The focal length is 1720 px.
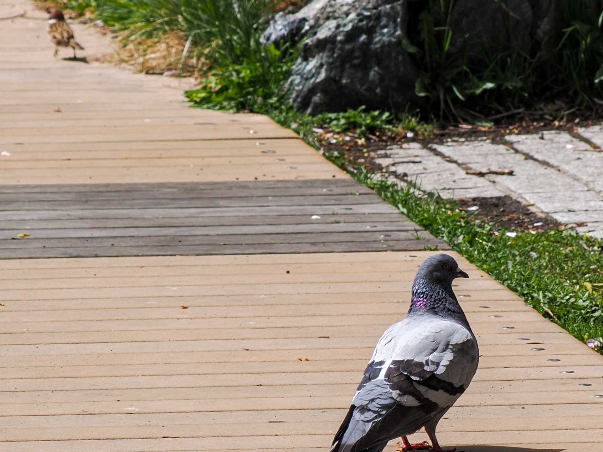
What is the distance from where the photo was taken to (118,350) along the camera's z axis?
711cm

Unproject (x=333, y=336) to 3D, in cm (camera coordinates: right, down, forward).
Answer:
(14, 48, 743)

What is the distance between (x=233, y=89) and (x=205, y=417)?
34.1 ft

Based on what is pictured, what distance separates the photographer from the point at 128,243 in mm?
9589

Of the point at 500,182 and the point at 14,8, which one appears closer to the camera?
the point at 500,182

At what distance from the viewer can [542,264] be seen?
939 cm

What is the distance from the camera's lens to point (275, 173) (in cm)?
1216

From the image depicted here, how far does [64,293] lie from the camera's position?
825cm

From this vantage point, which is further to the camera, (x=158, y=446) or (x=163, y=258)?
(x=163, y=258)

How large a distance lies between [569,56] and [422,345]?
11023mm

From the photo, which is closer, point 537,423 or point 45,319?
point 537,423

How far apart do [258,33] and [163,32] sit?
2.49 metres

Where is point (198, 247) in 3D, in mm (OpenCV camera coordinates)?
(-566, 120, 9505)

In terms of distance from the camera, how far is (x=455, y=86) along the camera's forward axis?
15686 millimetres

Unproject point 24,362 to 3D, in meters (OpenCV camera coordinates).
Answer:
(-1.10, 0.54, 6.86)

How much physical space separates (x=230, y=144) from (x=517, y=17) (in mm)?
3584

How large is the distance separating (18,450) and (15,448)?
0.03 meters

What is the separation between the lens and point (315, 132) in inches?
581

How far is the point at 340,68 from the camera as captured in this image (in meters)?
15.2

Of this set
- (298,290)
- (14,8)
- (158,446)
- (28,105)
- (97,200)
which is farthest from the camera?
(14,8)

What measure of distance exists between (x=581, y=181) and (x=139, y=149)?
3.42 m

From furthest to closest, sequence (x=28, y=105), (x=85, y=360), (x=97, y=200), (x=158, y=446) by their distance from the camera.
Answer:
(x=28, y=105) → (x=97, y=200) → (x=85, y=360) → (x=158, y=446)

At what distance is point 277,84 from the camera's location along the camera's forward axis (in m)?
16.4
